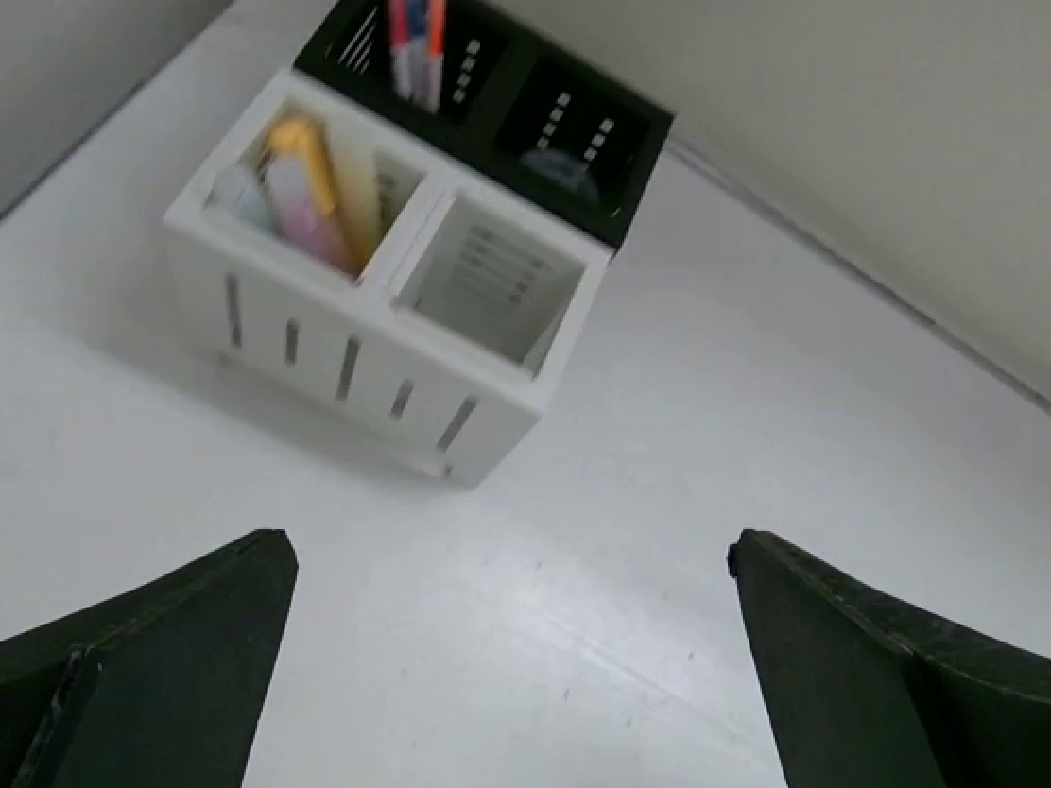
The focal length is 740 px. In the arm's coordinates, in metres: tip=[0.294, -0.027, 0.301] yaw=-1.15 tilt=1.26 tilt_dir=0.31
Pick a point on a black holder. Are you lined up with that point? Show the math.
Black holder: pixel (518, 99)
Spot straight below the gripper: (358, 665)
Gap right in the picture ≈ 0.050 m
Gap up in the picture ≈ 0.298 m
Picture right, in the arm's axes = (cos(yaw), sin(yaw)) = (cos(-1.15), sin(-1.15)) = (0.408, -0.913)
Picture up, in the arm's axes = (-sin(yaw), cos(yaw)) = (0.913, 0.408)
Move = gap right * picture right + gap up * picture up = 0.050 * (0.408, -0.913) + 0.298 * (0.913, 0.408) = (0.292, 0.076) m
Target = tip + move = (0.294, -0.027) + (0.292, 0.076) = (0.586, 0.049) m
Distance to move = sqrt(0.292^2 + 0.076^2) = 0.302 m
Lined up (within 0.02 m)? 0.302 >= 0.02, so no
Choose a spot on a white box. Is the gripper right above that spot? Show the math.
White box: pixel (437, 350)
Spot straight below the gripper: (358, 665)
Gap right in the picture ≈ 0.011 m
Gap up in the picture ≈ 0.129 m
Picture right, in the arm's axes = (cos(yaw), sin(yaw)) = (cos(-1.15), sin(-1.15)) = (0.408, -0.913)
Picture up, in the arm's axes = (-sin(yaw), cos(yaw)) = (0.913, 0.408)
Move = gap right * picture right + gap up * picture up = 0.011 * (0.408, -0.913) + 0.129 * (0.913, 0.408) = (0.122, 0.043) m
Target = tip + move = (0.294, -0.027) + (0.122, 0.043) = (0.416, 0.016) m
Distance to move = sqrt(0.122^2 + 0.043^2) = 0.129 m
Lined up (within 0.02 m)? 0.129 >= 0.02, so no
